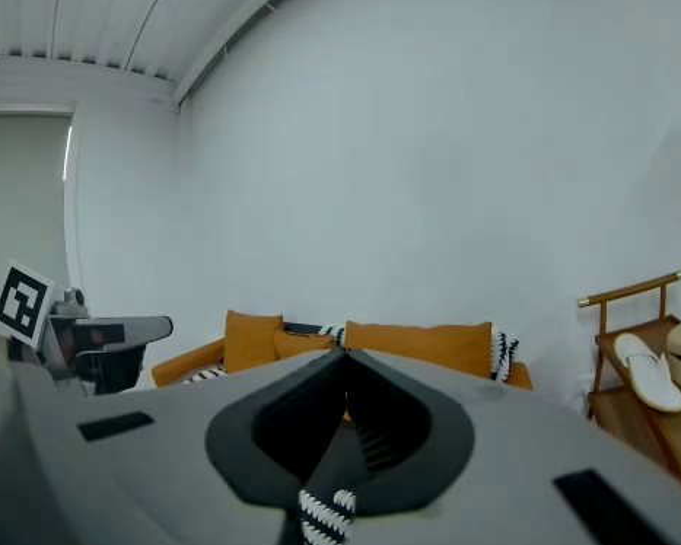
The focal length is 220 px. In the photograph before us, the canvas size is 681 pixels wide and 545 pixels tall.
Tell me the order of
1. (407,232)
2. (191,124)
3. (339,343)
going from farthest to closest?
(191,124) → (339,343) → (407,232)

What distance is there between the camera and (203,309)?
1883 mm

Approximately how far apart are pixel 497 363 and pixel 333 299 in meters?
0.731

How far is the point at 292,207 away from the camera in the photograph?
3.625 feet

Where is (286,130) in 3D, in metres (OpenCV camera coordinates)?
(-0.303, -0.774, 1.044)

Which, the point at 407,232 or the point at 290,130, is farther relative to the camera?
the point at 290,130

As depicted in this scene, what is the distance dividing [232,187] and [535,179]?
1.656 meters

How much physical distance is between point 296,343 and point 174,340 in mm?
1442

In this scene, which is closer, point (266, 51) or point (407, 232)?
point (407, 232)

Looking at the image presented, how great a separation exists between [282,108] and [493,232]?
1.238 metres

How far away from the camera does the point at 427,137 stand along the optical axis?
692 millimetres

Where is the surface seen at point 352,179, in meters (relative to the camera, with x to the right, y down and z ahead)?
(0.050, -0.399, 0.896)

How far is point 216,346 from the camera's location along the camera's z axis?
4.567ft

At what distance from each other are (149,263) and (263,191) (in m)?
1.296

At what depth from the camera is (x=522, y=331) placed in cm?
64.7

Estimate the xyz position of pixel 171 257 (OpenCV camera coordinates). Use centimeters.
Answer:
(-152.5, -10.2, 171.6)

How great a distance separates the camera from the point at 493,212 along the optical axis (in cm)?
63.3

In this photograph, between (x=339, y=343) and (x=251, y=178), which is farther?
(x=251, y=178)

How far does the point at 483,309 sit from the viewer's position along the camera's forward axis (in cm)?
71.4

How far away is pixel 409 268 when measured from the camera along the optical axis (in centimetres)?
83.8

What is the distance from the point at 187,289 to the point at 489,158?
7.654ft

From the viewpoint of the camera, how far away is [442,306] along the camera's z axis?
0.794 meters

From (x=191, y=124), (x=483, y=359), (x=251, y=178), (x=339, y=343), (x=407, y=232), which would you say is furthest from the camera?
(x=191, y=124)
